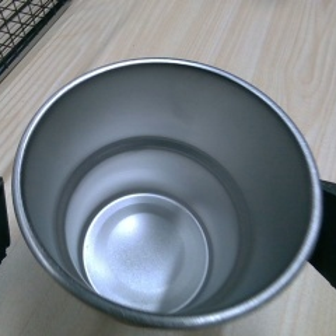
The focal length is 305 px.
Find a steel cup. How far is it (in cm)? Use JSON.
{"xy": [164, 203], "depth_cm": 13.7}
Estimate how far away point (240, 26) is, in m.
0.244
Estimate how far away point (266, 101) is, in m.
0.094
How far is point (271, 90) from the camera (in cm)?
20.8
